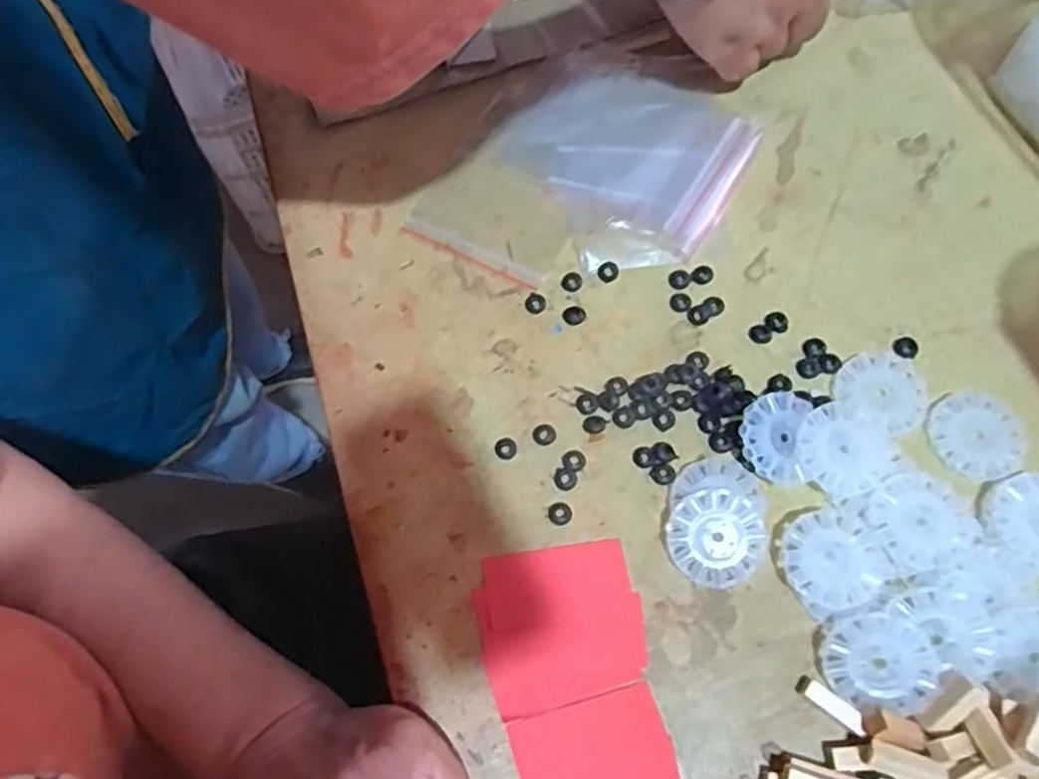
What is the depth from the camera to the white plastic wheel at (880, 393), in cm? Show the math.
Opposite edges: (840, 368), (926, 416)
Physical size parallel to the image plane ≈ 4.5 cm
Size in pixels = √((926 - 840)² + (416 - 368)²) = 98 px
Focal length ≈ 710 px
Depth = focal length · physical size / size in pixels = 710 · 4.5 / 98 = 32.6 cm
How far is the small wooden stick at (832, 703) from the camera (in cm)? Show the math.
Opposite edges: (801, 678), (866, 733)
Physical size parallel to the image plane ≈ 3.3 cm
Size in pixels = √((866 - 801)² + (733 - 678)²) = 85 px
Depth = focal length · physical size / size in pixels = 710 · 3.3 / 85 = 27.6 cm
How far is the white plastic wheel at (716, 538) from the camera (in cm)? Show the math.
Opposite edges: (663, 538), (768, 538)
Physical size parallel to the image plane ≈ 4.4 cm
Size in pixels = 768 - 663 = 105 px
Depth = focal length · physical size / size in pixels = 710 · 4.4 / 105 = 29.8 cm
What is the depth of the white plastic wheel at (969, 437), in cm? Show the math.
Opposite edges: (928, 438), (1026, 439)
Physical size parallel to the image plane ≈ 4.3 cm
Size in pixels = √((1026 - 928)² + (439 - 438)²) = 98 px
Depth = focal length · physical size / size in pixels = 710 · 4.3 / 98 = 31.2 cm
